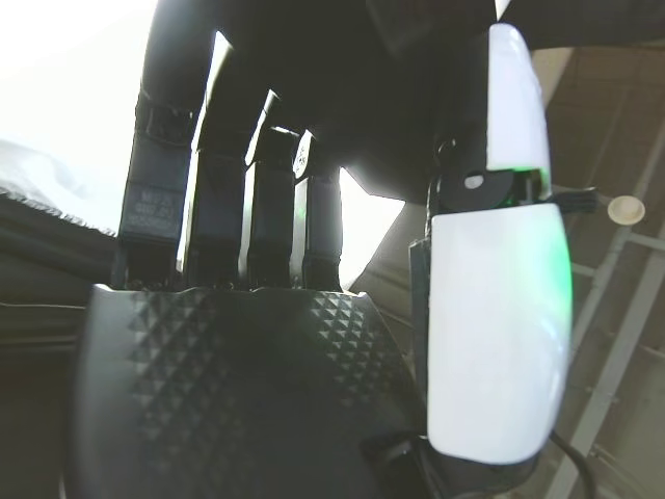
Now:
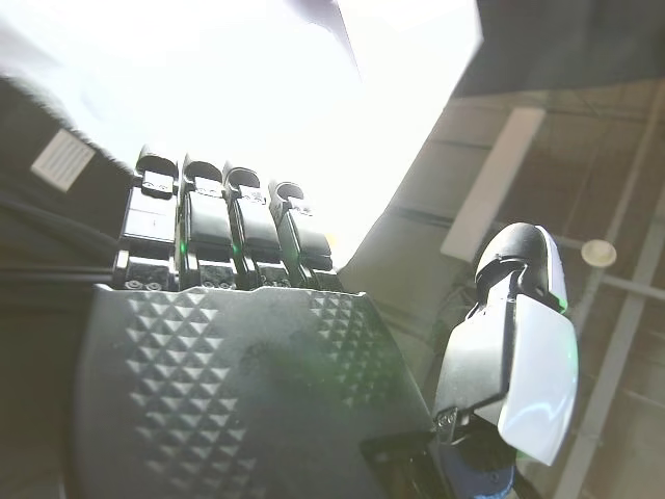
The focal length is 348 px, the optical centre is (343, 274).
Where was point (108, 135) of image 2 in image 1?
[100, 213]
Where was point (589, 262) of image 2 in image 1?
[615, 220]
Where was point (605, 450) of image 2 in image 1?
[619, 403]
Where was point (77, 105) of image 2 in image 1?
[59, 192]
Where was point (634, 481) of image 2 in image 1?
[646, 432]
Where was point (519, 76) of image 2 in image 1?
[552, 30]
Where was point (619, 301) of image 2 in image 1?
[644, 259]
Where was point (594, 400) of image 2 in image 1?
[612, 359]
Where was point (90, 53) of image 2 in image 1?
[63, 134]
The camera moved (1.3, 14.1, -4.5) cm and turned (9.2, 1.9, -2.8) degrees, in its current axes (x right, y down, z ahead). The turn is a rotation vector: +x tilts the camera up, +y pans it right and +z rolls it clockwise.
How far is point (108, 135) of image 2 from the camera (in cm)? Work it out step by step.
Match in image 1: (100, 213)
Lens distortion: small
Without the rotation = (100, 213) rotated by (-9.2, -1.9, 2.8) degrees = (89, 257)
Parallax in y = 257 - 135 = 122 px
Pixels from centre = 257 - 274 = -17 px
Depth = (focal length * move down - pixels from centre * move ahead) / parallax = (348 * 14.1 - (-17) * (-4.5)) / 122 = (4906.8 - 76.5) / 122 = 4830.3 / 122 = 39.6 cm
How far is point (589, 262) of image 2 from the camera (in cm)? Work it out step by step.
Match in image 1: (615, 220)
Lens distortion: too large to triangulate
Depth by eye ≈ 197.9 cm
